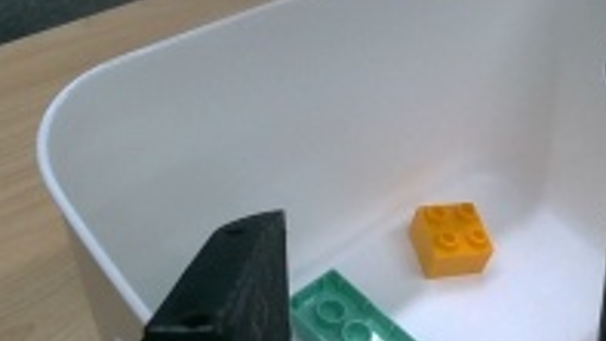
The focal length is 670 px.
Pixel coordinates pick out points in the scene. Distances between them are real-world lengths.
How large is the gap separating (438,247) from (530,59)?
10.4cm

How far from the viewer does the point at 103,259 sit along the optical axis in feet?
0.450

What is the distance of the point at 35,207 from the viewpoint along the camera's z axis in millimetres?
338

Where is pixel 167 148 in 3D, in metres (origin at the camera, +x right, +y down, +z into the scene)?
(-0.041, -0.006, 0.216)

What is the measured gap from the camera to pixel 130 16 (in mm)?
453

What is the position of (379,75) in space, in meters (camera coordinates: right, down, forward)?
(0.032, -0.038, 0.273)

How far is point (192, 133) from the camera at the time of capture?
0.220m

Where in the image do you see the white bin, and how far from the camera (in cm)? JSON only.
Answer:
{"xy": [346, 90], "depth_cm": 26.5}

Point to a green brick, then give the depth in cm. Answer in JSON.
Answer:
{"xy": [358, 339], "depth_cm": 28.5}

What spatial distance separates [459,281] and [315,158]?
0.105 m

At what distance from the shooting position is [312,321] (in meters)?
0.290

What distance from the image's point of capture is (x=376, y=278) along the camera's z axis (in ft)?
1.045

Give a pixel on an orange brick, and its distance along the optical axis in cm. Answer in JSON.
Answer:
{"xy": [453, 235], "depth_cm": 31.7}

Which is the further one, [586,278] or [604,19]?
[586,278]

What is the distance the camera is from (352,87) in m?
0.266

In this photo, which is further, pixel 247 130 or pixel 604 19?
pixel 604 19

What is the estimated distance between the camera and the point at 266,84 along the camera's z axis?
231 mm

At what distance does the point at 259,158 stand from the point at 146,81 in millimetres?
67

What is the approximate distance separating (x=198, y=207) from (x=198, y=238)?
0.051 ft

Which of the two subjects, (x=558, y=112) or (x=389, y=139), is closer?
(x=389, y=139)
